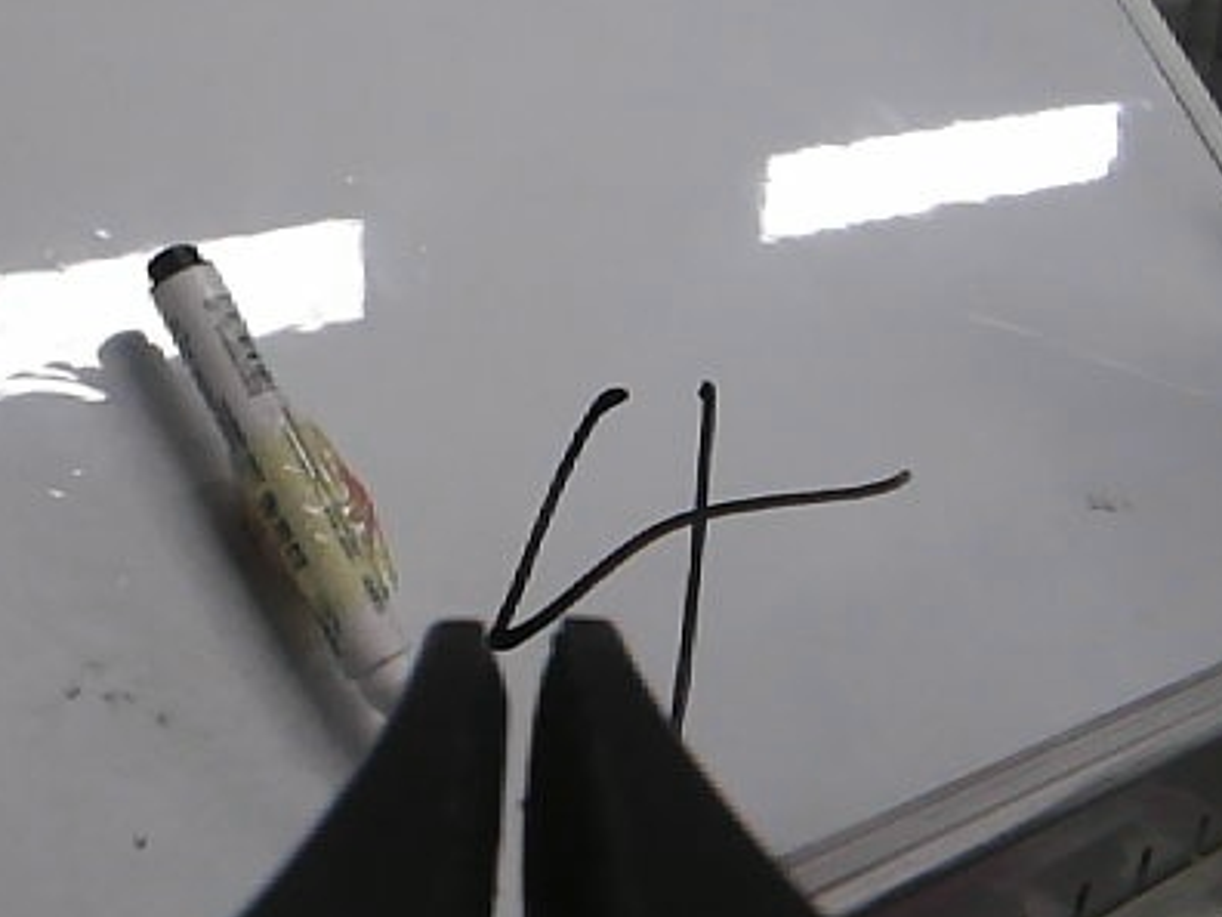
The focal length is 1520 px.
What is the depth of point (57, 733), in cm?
31.2
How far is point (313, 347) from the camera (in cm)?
38.1
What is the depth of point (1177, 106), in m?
0.621
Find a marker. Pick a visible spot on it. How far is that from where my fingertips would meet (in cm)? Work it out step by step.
Where the fingertips would meet: at (521, 729), depth ≈ 11.6 cm
Marker: at (316, 520), depth ≈ 33.4 cm
Forward = object depth − fingertip depth = 33.4 − 11.6 = 21.8 cm
Right of the fingertips ≈ -4.6 cm
Down from the fingertips ≈ 1.6 cm
Distance = √(forward² + right² + down²) = √(21.8² + (-4.6)² + 1.6²) = 22.3 cm
